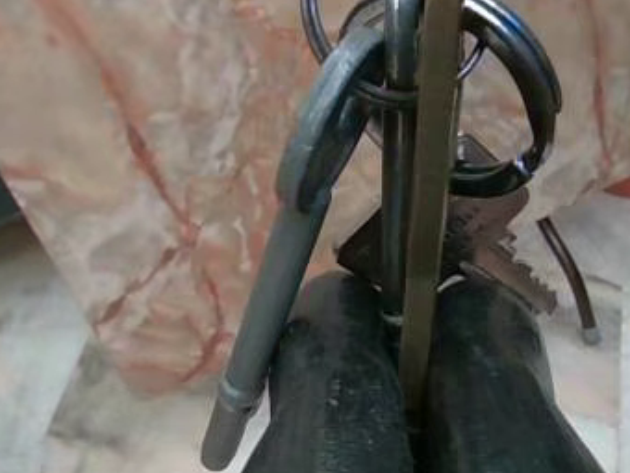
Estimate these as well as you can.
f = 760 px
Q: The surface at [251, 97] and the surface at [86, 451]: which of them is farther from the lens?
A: the surface at [86, 451]
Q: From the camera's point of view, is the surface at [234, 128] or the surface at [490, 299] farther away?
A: the surface at [234, 128]
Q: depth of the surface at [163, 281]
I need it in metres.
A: 0.877 m
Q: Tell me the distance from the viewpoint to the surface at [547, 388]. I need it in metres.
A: 0.071 m
